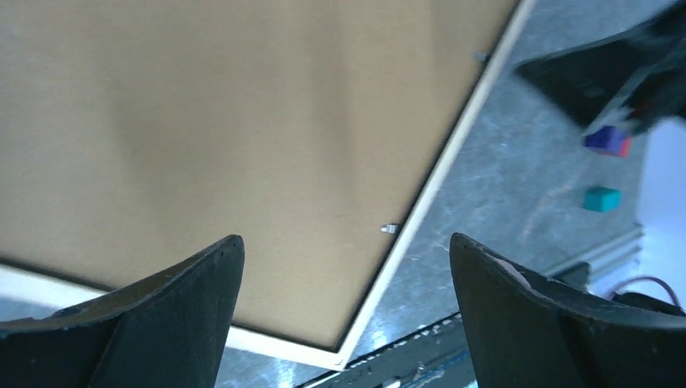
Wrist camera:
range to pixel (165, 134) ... 22.1 cm
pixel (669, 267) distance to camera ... 64.4 cm
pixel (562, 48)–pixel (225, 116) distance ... 40.6 cm
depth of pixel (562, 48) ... 42.0 cm
